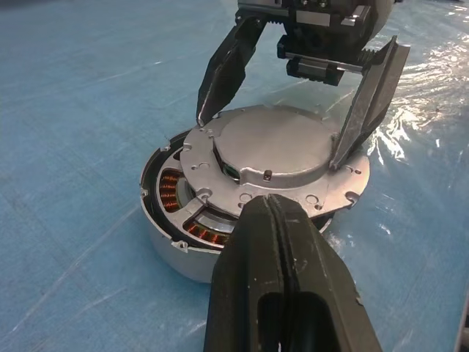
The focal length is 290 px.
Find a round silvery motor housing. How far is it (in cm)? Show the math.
Location: (253, 152)
Opposite edges: (150, 226), (332, 144)
Span in pixels = √((332 - 150)² + (226 - 144)²) = 200 px
Actual span ≈ 8.9 cm
Depth = focal length · actual span / span in pixels = 290 · 8.9 / 200 = 12.9 cm
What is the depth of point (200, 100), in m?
0.15
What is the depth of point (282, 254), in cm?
6.6
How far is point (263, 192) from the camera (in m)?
0.12
